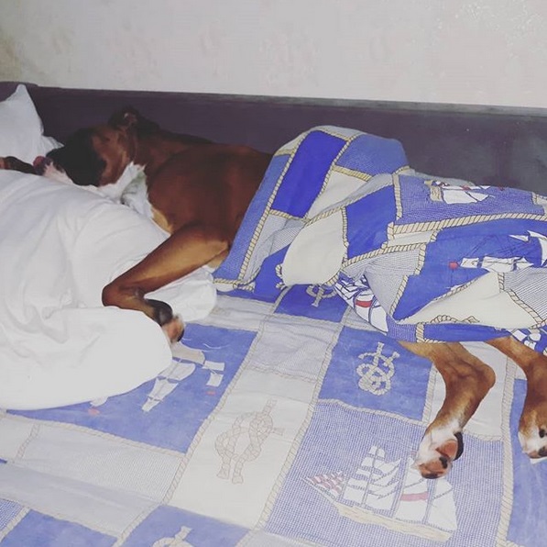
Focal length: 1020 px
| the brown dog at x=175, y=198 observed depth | 6.1 ft |
